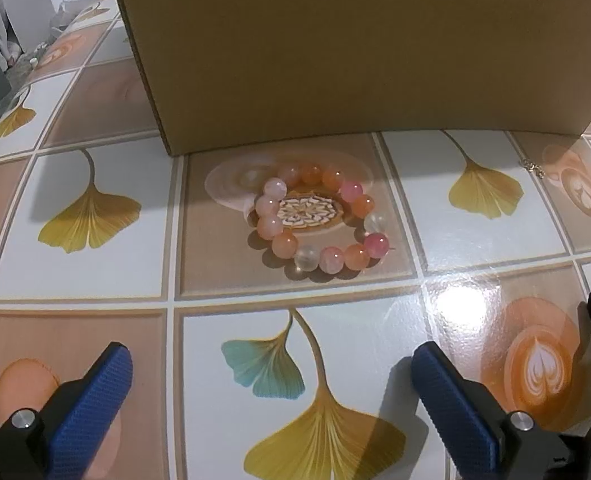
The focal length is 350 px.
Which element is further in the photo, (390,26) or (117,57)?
(117,57)

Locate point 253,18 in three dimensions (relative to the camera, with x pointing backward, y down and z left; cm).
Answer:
(-10.5, -8.0, 1.4)

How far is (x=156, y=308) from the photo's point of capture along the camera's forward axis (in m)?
0.119

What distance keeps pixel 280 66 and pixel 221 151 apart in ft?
0.174

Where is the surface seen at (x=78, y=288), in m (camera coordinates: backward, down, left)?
(-0.120, 0.019, 0.088)

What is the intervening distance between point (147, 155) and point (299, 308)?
0.354ft

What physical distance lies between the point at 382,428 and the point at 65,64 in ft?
1.071

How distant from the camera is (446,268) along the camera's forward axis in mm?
133

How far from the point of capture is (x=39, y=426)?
54 mm

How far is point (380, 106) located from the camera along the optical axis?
15.5 cm

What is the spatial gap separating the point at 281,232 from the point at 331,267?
0.078 ft

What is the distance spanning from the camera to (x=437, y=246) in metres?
0.138

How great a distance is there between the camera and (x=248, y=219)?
0.141m

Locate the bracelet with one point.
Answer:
(319, 223)

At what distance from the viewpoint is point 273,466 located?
0.308 feet

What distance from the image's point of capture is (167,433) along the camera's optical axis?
9.6 cm

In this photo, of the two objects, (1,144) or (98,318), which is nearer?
(98,318)

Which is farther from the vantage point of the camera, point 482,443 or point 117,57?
point 117,57
